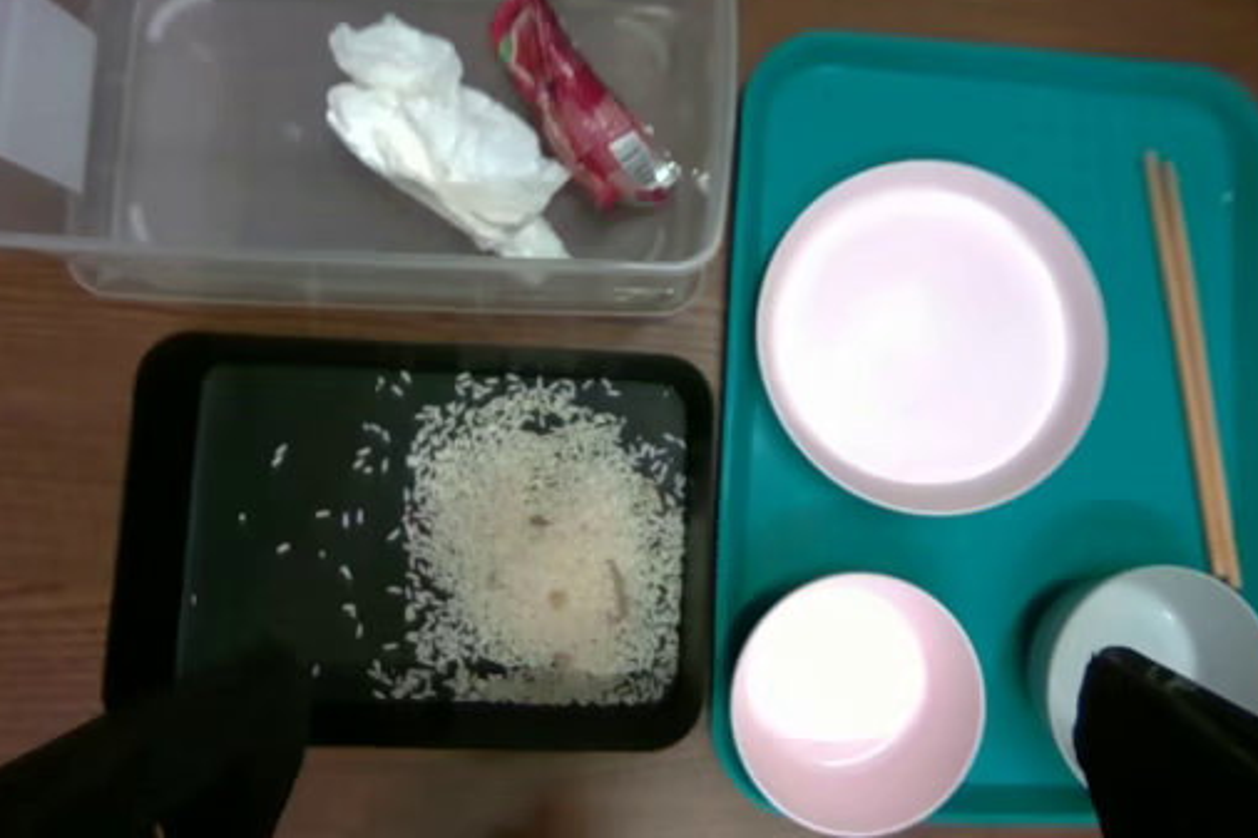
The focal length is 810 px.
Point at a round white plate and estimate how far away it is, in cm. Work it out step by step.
Position in the image: (933, 324)
Opposite edges: (853, 180), (1011, 496)
Apparent size = sqrt((1011 - 853)^2 + (496 - 180)^2) = 353 px
Real size ≈ 18.3 cm
Depth = focal length * real size / apparent size = 810 * 18.3 / 353 = 42.0 cm
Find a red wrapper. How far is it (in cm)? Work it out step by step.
Position in the image: (597, 138)
Opposite edges: (498, 11), (649, 201)
Apparent size = sqrt((649 - 498)^2 + (201 - 11)^2) = 243 px
Real size ≈ 12.5 cm
Depth = focal length * real size / apparent size = 810 * 12.5 / 243 = 41.7 cm
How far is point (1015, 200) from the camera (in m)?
0.43
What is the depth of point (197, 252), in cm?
31.7
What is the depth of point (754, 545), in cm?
41.9
